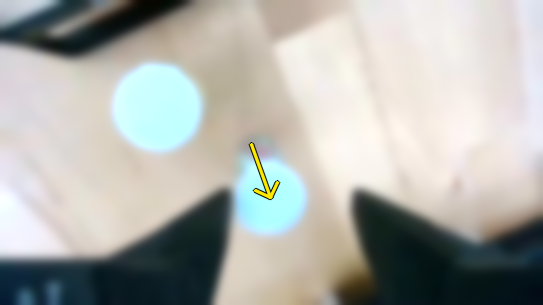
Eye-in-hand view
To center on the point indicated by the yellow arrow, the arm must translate left.
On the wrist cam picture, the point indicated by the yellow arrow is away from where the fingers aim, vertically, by 0.5 centimeters up.
